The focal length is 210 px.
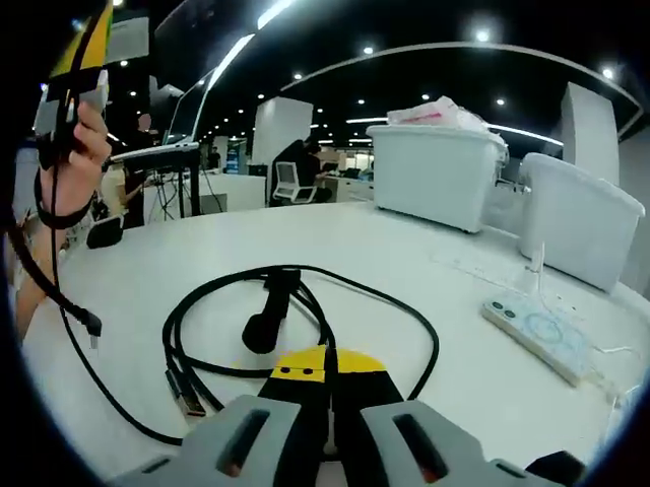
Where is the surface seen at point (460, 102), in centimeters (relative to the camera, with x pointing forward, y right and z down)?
(321.4, 259.3, -294.7)

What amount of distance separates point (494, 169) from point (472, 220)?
0.156 metres

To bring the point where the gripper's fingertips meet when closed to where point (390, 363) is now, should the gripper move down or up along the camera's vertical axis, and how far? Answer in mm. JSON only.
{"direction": "down", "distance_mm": 27}

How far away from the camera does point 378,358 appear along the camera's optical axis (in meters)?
0.131

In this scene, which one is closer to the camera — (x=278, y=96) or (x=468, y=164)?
(x=468, y=164)

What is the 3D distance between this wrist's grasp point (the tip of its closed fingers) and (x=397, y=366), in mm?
41

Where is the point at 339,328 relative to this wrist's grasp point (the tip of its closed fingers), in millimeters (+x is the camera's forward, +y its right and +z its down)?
(33, -9, 12)

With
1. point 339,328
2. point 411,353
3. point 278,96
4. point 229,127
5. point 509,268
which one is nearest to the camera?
point 411,353

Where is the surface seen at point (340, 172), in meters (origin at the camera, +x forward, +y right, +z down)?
(3.593, 0.074, -1.228)

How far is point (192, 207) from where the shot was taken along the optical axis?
0.674m

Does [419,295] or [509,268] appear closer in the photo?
[419,295]

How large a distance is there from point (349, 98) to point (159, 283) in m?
5.516

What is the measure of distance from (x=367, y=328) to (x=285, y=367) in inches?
3.76

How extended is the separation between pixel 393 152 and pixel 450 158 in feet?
0.600

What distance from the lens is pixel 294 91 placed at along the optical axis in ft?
13.376

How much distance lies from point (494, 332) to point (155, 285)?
347mm

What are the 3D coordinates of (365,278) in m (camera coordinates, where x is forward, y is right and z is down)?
(0.244, 0.033, 0.040)

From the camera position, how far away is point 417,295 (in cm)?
21.3

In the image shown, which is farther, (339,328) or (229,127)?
(229,127)

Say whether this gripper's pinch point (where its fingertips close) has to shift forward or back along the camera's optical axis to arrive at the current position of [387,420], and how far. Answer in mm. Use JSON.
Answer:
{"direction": "back", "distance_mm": 82}

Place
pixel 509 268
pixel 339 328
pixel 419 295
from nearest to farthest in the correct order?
pixel 339 328 < pixel 419 295 < pixel 509 268

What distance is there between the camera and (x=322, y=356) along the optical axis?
92mm

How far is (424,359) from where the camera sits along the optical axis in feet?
0.422

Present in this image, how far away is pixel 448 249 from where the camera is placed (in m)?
0.377

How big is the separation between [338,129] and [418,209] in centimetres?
572.0

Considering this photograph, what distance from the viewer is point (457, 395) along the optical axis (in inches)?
3.75

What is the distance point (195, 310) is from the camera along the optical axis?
151 millimetres
